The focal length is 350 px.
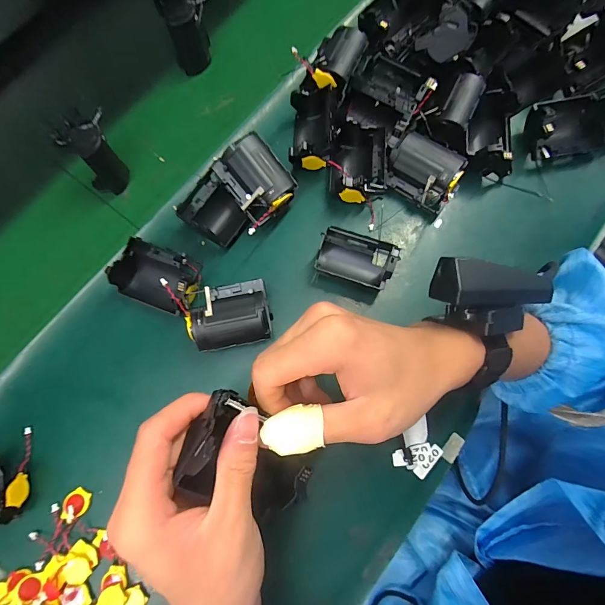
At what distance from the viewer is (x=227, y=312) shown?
29.4 centimetres

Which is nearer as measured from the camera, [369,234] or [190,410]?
[190,410]

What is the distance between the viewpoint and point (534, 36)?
35.6 cm

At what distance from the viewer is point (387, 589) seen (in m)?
0.40

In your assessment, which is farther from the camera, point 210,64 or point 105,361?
point 210,64

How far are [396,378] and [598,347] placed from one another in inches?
6.31

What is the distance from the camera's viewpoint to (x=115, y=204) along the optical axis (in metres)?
0.37

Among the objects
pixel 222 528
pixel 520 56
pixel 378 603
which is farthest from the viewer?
pixel 378 603

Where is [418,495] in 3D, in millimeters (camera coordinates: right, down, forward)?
(96, 160, 291)

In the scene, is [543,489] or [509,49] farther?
[509,49]

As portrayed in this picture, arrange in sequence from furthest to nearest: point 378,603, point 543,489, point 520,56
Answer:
point 378,603
point 520,56
point 543,489

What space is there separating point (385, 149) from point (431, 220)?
83 mm

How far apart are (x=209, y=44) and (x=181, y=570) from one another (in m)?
0.51

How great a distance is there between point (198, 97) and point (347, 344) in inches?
14.72

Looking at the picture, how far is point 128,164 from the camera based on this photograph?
386 mm

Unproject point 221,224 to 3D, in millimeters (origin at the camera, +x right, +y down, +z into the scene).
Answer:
(-80, -77, 346)

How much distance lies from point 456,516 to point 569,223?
1.073 ft

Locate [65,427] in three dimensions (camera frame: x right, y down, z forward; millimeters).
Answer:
(-210, 111, 311)

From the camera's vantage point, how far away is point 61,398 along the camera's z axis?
0.31 m

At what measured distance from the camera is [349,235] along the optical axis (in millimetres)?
343

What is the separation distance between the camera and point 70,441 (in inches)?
12.18

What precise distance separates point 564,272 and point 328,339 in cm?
21.2

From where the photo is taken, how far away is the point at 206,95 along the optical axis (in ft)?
1.34
